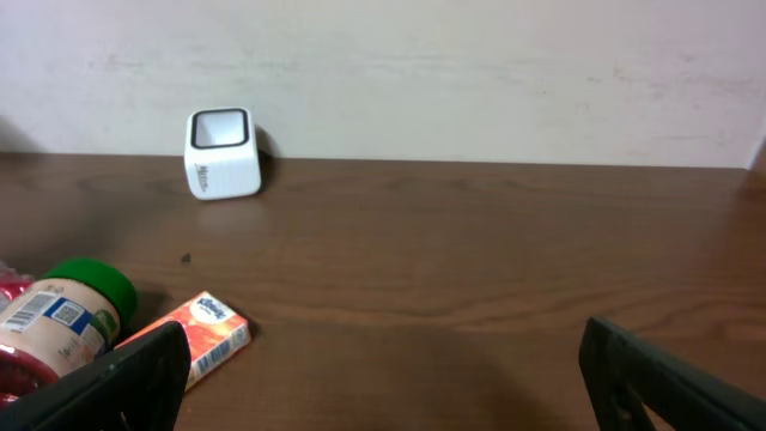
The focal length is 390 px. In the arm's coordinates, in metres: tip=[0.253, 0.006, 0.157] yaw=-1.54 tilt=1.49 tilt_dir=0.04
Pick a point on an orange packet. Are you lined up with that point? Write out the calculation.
Orange packet: pixel (213, 325)
Where the gripper would land if it went straight down: below the image
Error right in the image ≈ -0.124 m
Error up in the image ≈ 0.139 m
Image right, in the arm's axes = (cos(yaw), sin(yaw)) = (cos(-1.54), sin(-1.54)) = (0.031, -1.000)
Image up, in the arm's axes = (-sin(yaw), cos(yaw)) = (1.000, 0.031)
Move = error right × image right + error up × image up = -0.124 × (0.031, -1.000) + 0.139 × (1.000, 0.031) = (0.135, 0.128) m
New position = tip + move = (0.253, 0.006) + (0.135, 0.128) = (0.388, 0.134) m
Length of the move = √(0.135² + 0.128²) = 0.186 m
Lined up (within 0.02 m)? 0.186 ≥ 0.02, so no
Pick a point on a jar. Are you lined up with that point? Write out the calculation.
Jar: pixel (62, 321)
Where the gripper would land if it went straight down: below the image
Error right in the image ≈ -0.201 m
Error up in the image ≈ 0.109 m
Image right, in the arm's axes = (cos(yaw), sin(yaw)) = (cos(-1.54), sin(-1.54)) = (0.031, -1.000)
Image up, in the arm's axes = (-sin(yaw), cos(yaw)) = (1.000, 0.031)
Move = error right × image right + error up × image up = -0.201 × (0.031, -1.000) + 0.109 × (1.000, 0.031) = (0.103, 0.204) m
New position = tip + move = (0.253, 0.006) + (0.103, 0.204) = (0.356, 0.210) m
Length of the move = √(0.103² + 0.204²) = 0.229 m
Lined up (within 0.02 m)? 0.229 ≥ 0.02, so no
